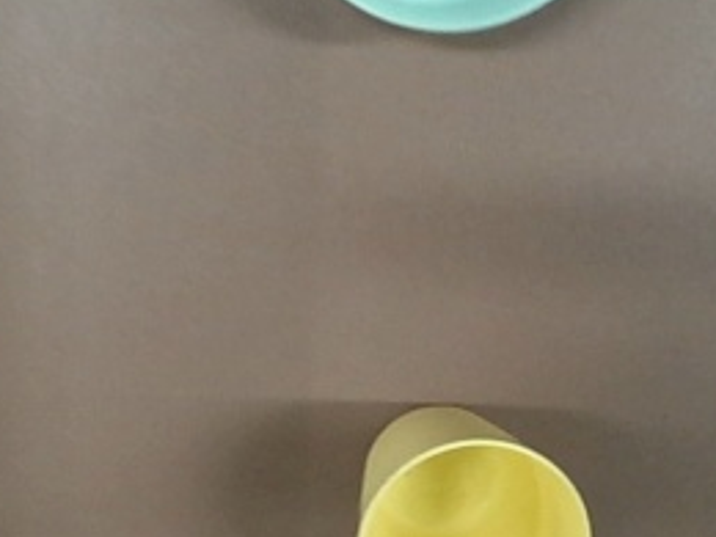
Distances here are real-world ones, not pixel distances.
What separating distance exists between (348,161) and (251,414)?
10.4 cm

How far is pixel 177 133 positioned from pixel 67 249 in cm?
6.0

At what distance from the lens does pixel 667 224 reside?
416 mm

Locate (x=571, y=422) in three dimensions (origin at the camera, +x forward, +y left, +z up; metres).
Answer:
(0.424, -0.085, -0.062)

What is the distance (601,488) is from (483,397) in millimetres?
63

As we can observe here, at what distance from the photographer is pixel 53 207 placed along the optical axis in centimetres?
39.7

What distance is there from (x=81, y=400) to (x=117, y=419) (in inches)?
0.61

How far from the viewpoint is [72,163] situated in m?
0.40

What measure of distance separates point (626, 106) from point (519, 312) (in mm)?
86

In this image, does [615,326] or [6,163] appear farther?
[615,326]

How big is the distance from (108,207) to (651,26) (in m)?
0.21

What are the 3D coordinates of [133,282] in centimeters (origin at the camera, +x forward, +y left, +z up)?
(40.3, 8.5, -0.6)

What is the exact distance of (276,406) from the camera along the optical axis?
1.357 ft

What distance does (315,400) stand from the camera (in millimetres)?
414

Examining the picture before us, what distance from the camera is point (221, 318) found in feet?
1.34

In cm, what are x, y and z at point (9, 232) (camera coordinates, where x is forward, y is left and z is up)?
(39.7, 13.0, 1.3)

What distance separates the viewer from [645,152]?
1.352ft

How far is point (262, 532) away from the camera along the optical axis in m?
0.42

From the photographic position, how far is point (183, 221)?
1.317ft
